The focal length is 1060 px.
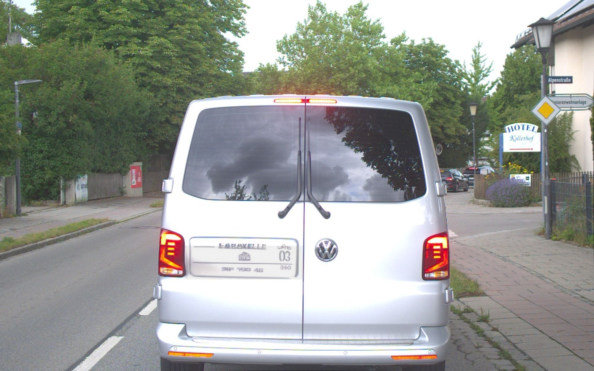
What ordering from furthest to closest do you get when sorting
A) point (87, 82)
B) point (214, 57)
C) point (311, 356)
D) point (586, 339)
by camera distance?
point (214, 57) → point (87, 82) → point (586, 339) → point (311, 356)

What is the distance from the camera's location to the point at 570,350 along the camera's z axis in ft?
28.6

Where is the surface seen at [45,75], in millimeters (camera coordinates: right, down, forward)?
(-8681, -3684, 36882)

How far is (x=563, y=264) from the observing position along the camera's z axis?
15.2 meters

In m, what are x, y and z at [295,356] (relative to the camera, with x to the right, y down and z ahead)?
(0.01, 1.00, 6.09)

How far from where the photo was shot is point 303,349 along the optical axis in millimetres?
6156

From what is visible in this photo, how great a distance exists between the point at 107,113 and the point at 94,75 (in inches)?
61.2

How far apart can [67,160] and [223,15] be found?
17378mm

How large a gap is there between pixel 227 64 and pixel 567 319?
44.2m

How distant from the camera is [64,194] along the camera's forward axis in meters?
37.4

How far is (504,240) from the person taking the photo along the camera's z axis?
20957 millimetres

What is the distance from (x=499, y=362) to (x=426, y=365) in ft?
8.26

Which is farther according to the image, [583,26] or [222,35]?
[222,35]

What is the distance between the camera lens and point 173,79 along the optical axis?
157ft

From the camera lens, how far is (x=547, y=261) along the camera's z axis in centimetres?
1583

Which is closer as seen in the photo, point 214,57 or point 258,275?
point 258,275

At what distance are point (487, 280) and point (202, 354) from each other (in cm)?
809

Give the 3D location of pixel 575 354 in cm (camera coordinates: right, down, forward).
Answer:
(226, 138, 855)

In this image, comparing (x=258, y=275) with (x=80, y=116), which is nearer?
(x=258, y=275)

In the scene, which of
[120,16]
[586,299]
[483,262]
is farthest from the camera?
[120,16]

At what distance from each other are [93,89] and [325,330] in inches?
1218

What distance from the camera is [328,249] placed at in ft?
20.3

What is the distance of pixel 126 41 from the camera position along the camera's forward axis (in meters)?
48.9
